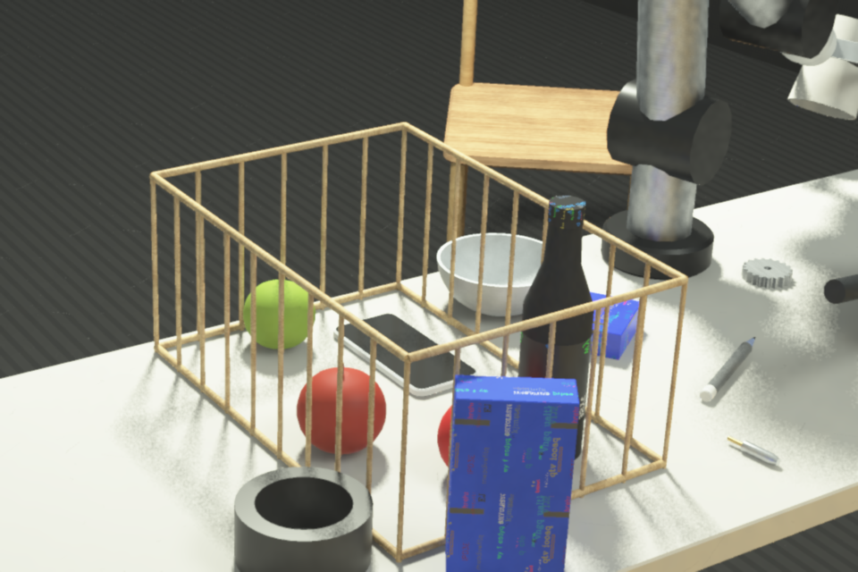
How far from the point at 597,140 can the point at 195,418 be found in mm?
2107

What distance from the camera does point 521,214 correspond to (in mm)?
4422

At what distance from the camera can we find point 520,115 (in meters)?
3.710

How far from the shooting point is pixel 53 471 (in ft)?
4.961

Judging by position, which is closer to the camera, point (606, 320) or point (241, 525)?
point (241, 525)

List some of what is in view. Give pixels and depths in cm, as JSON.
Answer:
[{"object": "bowl", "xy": [492, 271], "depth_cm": 187.3}, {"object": "marker", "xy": [727, 371], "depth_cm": 170.3}]

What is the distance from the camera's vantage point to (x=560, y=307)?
1496 millimetres

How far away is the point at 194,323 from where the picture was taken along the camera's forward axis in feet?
12.530

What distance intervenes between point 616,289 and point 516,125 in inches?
71.00

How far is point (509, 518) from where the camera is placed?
1371 mm

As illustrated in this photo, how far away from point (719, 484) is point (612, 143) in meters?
0.476

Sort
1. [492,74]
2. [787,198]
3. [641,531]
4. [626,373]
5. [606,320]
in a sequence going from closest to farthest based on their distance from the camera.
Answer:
[641,531] → [606,320] → [626,373] → [787,198] → [492,74]

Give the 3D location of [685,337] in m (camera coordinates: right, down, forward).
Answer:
(0.252, 0.051, 1.789)

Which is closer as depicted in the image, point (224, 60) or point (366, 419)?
point (366, 419)

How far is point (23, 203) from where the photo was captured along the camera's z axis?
171.37 inches

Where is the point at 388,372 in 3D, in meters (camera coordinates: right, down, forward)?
(-0.038, 0.080, 1.683)

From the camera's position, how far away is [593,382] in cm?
146.4

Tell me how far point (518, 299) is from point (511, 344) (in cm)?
4.5
